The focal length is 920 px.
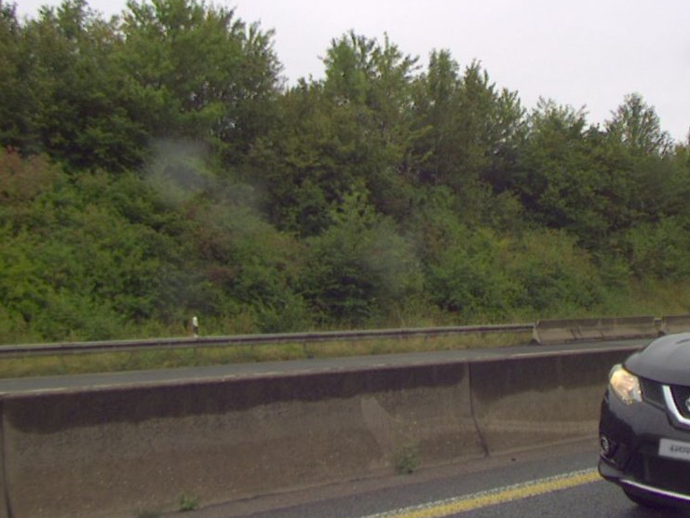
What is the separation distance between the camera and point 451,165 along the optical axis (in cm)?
5523

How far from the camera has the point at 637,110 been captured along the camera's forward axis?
55.9 metres

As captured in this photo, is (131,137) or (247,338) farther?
(131,137)

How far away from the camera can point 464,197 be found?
154 feet

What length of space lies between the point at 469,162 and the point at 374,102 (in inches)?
230

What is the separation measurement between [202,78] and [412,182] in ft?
44.6

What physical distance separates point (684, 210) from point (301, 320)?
118 ft

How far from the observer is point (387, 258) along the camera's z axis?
36152 millimetres

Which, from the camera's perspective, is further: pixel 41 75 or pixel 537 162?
pixel 537 162

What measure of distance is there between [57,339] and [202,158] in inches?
472

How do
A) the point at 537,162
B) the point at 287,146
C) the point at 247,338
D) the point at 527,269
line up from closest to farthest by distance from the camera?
the point at 247,338, the point at 287,146, the point at 527,269, the point at 537,162

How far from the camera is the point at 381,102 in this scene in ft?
145

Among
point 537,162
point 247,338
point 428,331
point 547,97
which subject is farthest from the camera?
point 547,97

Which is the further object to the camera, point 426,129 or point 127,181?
point 426,129

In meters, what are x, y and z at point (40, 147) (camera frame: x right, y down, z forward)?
(-10.85, -3.82, 33.35)

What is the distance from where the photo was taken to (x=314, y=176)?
1553 inches

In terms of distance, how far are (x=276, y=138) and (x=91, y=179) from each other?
969cm

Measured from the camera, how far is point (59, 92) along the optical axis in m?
33.2

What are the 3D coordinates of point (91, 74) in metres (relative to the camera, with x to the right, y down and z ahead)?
(-8.98, -6.33, 33.19)

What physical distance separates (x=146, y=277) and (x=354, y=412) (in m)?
23.8

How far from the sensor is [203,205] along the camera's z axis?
1353 inches

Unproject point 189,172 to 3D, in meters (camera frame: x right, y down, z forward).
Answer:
(-6.31, -3.36, 37.89)

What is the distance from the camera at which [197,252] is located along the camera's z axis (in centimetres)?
3246
